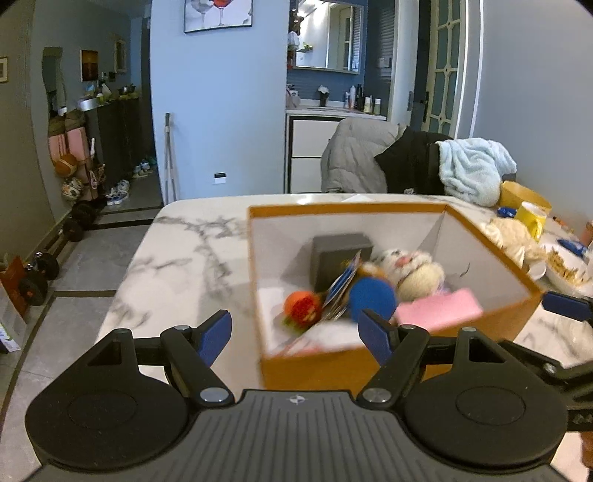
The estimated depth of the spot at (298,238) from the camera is 34 cm.
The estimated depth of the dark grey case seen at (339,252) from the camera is 31 cm.
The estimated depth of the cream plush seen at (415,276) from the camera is 28 cm.
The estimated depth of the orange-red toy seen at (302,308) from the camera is 27 cm.
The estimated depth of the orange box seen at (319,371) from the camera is 15 cm.
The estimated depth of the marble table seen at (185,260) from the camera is 38 cm.
